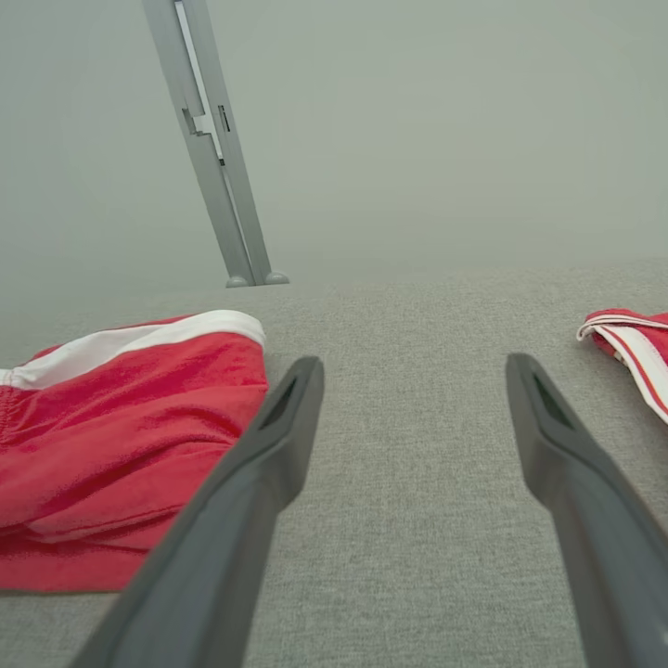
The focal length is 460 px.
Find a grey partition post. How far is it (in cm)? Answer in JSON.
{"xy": [222, 174], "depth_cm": 69.2}
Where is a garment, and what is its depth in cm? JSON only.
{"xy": [44, 494], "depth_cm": 17.9}
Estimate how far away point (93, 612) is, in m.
0.184
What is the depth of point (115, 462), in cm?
18.9
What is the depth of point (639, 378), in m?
0.250
